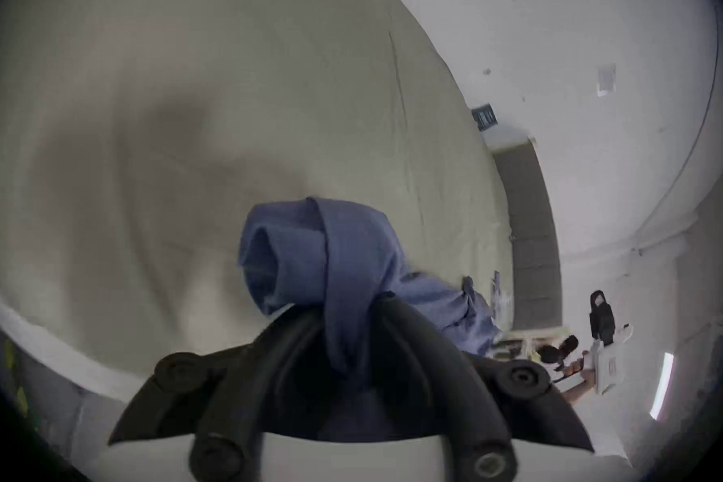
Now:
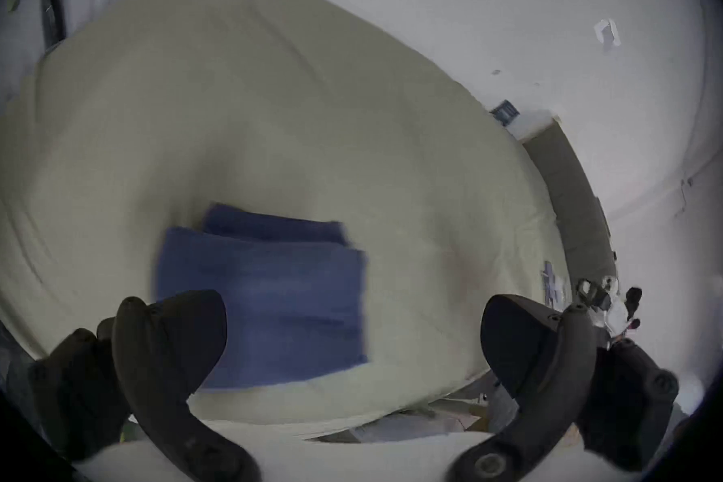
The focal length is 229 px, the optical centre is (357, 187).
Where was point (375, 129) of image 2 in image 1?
[365, 57]
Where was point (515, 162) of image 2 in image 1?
[484, 168]
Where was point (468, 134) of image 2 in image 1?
[449, 118]
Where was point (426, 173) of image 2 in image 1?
[406, 121]
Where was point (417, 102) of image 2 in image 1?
[409, 64]
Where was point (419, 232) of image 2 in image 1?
[389, 170]
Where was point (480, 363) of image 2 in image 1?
hidden
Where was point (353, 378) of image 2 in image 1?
hidden
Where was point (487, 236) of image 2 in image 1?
[452, 214]
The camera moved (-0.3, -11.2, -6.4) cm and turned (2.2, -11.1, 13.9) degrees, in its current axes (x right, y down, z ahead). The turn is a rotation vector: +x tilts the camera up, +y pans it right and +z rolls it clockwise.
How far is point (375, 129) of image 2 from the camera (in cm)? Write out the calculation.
In image 1: (365, 57)
Lens distortion: too large to triangulate
Estimated depth ≈ 44.1 cm
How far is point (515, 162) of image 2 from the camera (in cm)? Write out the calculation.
In image 1: (484, 168)
Lens distortion: too large to triangulate
Estimated depth ≈ 100.7 cm
